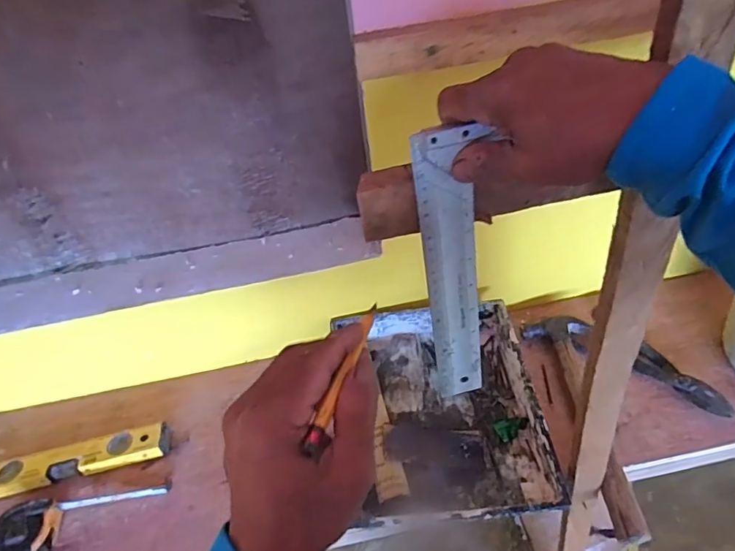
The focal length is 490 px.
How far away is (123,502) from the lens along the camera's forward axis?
0.730 meters

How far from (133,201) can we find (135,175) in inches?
1.87

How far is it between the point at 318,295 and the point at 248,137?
1.304 feet

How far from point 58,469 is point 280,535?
2.264ft

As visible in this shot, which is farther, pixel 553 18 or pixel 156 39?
pixel 156 39

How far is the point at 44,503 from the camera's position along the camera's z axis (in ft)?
2.302

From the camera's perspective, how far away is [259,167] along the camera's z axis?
0.773 m

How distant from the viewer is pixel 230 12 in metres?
0.619

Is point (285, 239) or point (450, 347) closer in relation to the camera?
point (450, 347)

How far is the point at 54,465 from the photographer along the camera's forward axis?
29.79 inches

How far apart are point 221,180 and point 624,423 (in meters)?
0.704

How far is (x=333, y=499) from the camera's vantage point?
24.0 cm

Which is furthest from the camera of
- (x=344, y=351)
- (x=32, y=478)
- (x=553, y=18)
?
(x=32, y=478)

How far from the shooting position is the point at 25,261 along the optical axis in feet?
2.708

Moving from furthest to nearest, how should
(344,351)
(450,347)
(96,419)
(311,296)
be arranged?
1. (311,296)
2. (96,419)
3. (450,347)
4. (344,351)

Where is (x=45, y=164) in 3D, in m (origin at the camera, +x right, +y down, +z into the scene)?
(-0.467, -0.162, 0.727)

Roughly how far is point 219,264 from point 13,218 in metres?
0.322

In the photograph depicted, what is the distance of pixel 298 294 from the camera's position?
103.8 cm

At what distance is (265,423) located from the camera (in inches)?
9.29

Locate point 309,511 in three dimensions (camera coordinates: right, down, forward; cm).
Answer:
(-2.7, 11.2, 23.6)

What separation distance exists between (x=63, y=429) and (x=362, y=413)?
0.776 meters

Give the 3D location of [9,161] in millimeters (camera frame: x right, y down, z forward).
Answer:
(-509, -162, 714)

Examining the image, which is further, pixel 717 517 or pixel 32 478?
pixel 717 517
